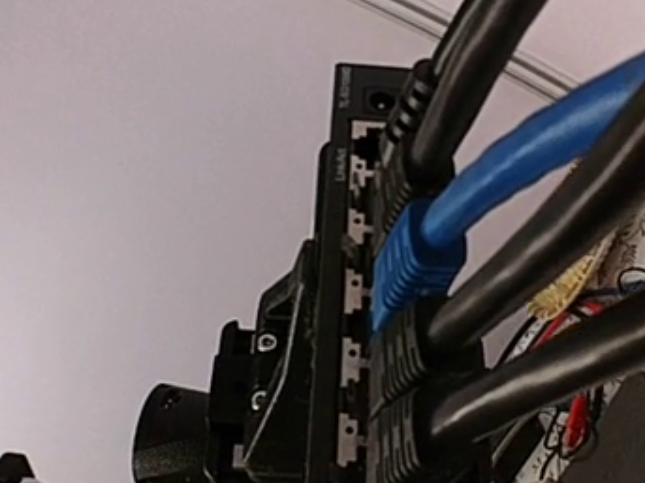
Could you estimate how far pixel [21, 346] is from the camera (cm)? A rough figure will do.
It's about 69 centimetres away.
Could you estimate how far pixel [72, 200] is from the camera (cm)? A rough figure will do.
It's about 71 centimetres away.
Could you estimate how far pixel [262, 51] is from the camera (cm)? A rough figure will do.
It's about 75 centimetres away.
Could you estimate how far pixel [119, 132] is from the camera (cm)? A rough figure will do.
It's about 72 centimetres away.
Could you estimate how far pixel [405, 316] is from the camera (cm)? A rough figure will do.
It's about 9 centimetres away.
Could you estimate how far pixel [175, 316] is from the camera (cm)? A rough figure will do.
It's about 71 centimetres away.
